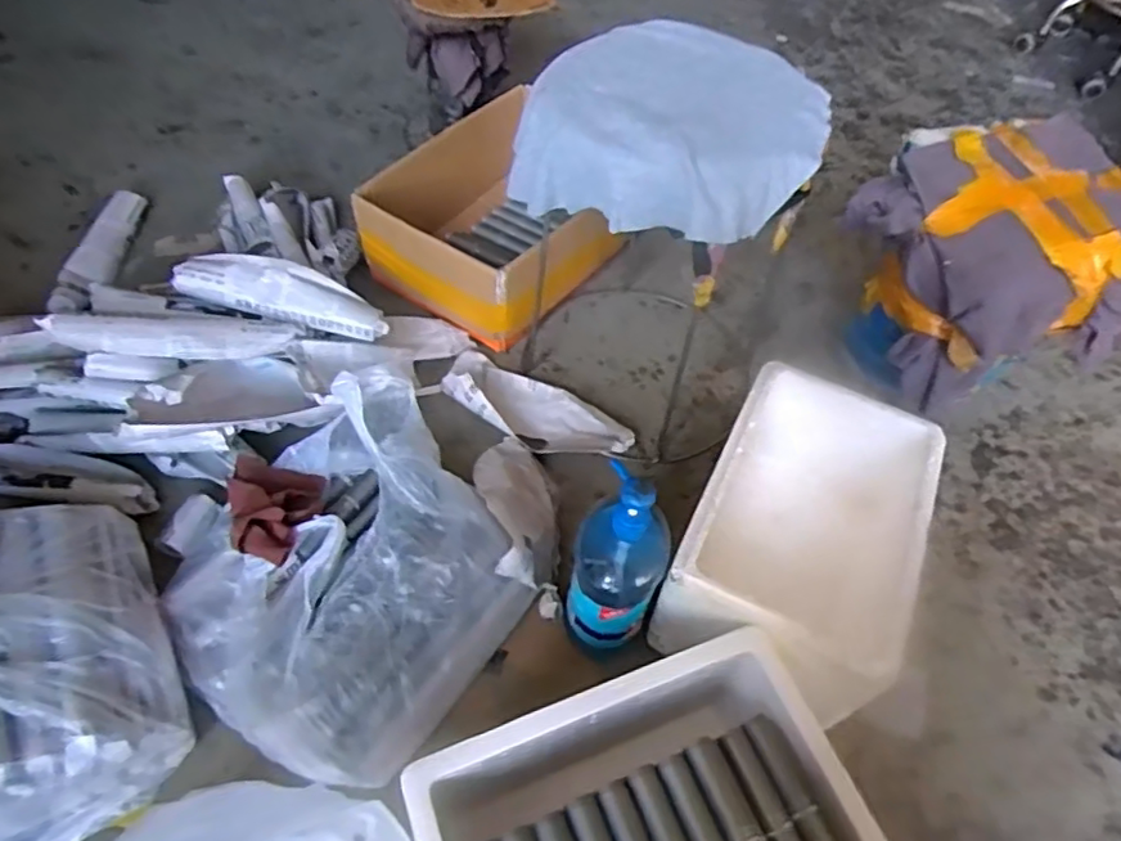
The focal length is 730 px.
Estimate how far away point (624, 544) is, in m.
0.684
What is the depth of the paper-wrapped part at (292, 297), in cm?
97.3
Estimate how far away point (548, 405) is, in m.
0.960
